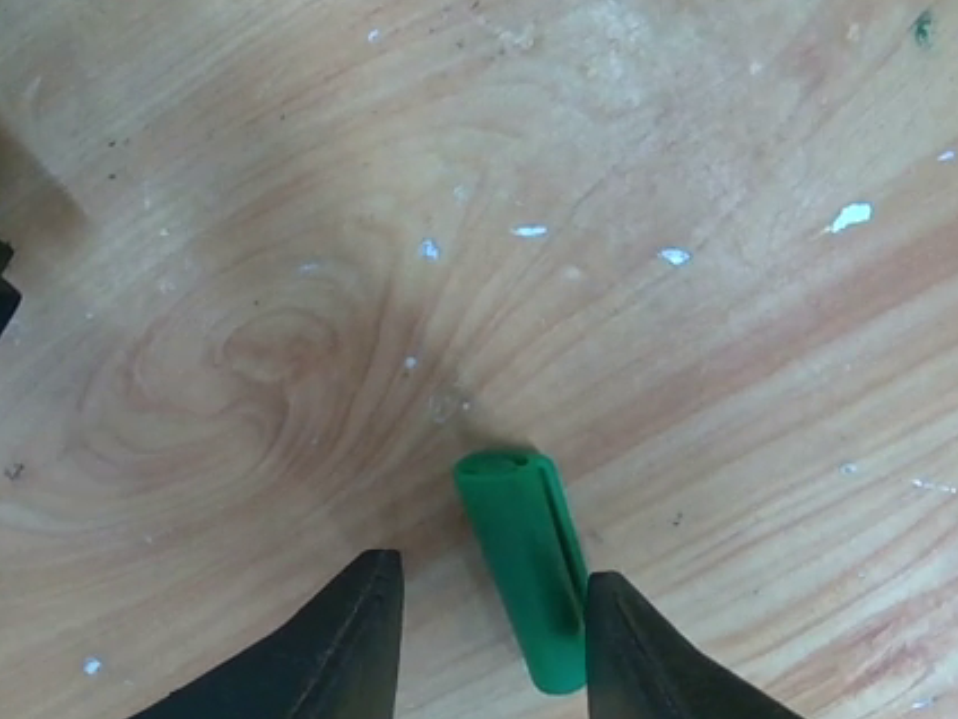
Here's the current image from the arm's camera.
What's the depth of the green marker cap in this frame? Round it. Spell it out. Fourteen centimetres
